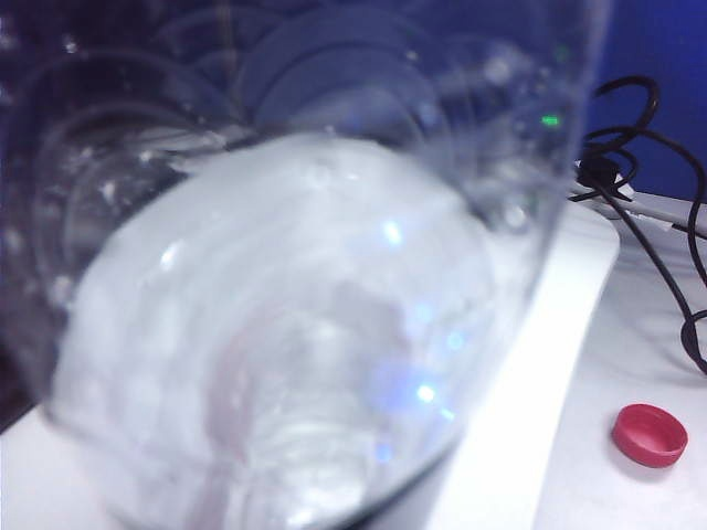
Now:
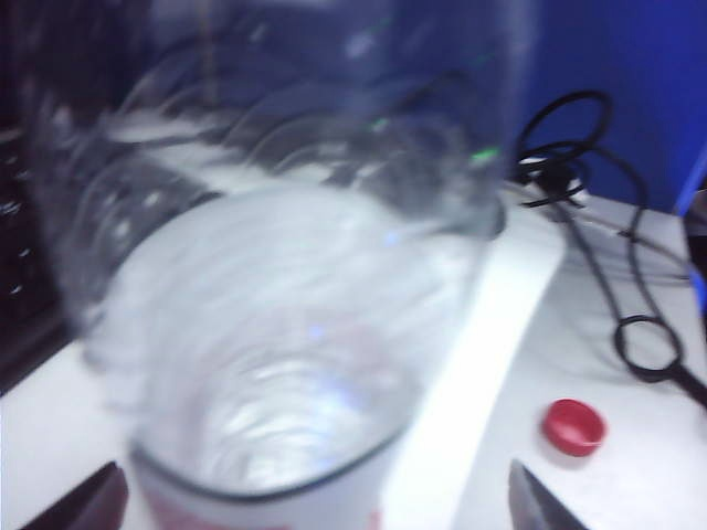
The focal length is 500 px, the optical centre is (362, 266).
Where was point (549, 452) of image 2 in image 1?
[624, 463]
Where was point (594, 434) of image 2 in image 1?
[673, 442]
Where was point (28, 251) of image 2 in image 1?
moved
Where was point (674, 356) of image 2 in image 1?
out of view
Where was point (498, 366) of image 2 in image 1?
[559, 369]
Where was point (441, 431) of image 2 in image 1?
[502, 442]
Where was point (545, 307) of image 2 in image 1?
[601, 306]
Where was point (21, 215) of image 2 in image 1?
moved
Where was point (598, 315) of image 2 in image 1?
[661, 313]
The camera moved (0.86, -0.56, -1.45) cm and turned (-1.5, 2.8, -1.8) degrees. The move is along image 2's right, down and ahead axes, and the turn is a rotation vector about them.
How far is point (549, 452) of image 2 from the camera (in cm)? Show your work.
Match in image 1: (624, 463)
Lens distortion: small
With the camera's turn undone = (624, 463) rotated by (1.5, -2.8, 1.8) degrees = (585, 451)
Disparity in x = 585 - 549 = 36 px
Pixels from centre = 585 - 362 = 223 px
Depth = (focal length * move right - pixels from centre * move ahead) / disparity = (500 * 0.86 - 223 * (-1.45)) / 36 = (430 - (-323.35)) / 36 = 753.35 / 36 = 20.9 cm
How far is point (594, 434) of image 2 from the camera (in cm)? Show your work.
Match in image 1: (673, 442)
Lens distortion: small
With the camera's turn undone = (673, 442) rotated by (1.5, -2.8, 1.8) degrees = (632, 432)
Disparity in x = 632 - 594 = 38 px
Pixels from centre = 632 - 362 = 270 px
Depth = (focal length * move right - pixels from centre * move ahead) / disparity = (500 * 0.86 - 270 * (-1.45)) / 38 = (430 - (-391.5)) / 38 = 821.5 / 38 = 21.6 cm
